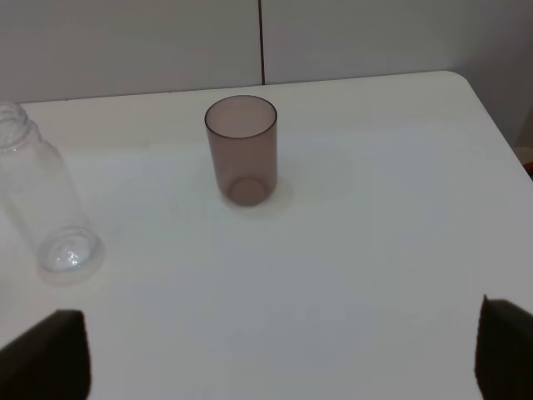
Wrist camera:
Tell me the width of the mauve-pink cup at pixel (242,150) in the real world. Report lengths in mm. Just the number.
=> 63
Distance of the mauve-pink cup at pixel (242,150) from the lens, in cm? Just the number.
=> 45.8
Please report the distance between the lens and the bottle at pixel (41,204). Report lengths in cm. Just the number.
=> 40.9
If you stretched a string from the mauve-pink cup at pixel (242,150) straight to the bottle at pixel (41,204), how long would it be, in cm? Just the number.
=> 17.5
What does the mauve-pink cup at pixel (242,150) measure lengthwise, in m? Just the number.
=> 0.112
